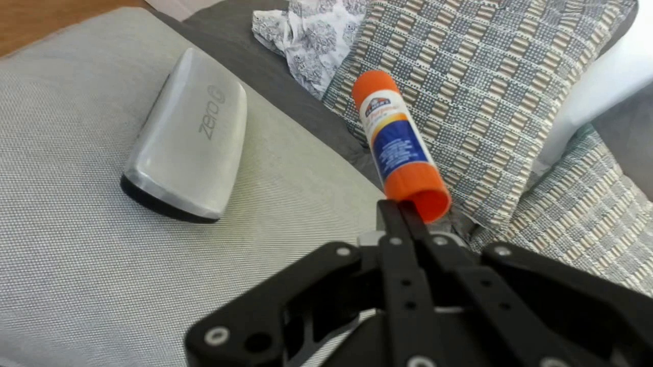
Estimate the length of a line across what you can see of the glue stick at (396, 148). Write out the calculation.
Physical span: about 2.6 cm
Edges: (374, 159), (421, 136)
Apparent span = sqrt((421 - 374)^2 + (159 - 136)^2) = 52 px
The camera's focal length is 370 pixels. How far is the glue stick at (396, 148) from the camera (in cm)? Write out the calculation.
Distance from the camera = focal length * physical span / apparent span = 370 * 2.6 / 52 = 18.5 cm
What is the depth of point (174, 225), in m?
0.23
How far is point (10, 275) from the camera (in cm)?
18.7
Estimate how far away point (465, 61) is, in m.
0.70
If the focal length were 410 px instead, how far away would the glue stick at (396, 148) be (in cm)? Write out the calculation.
Distance from the camera = focal length * physical span / apparent span = 410 * 2.6 / 52 = 20.5 cm
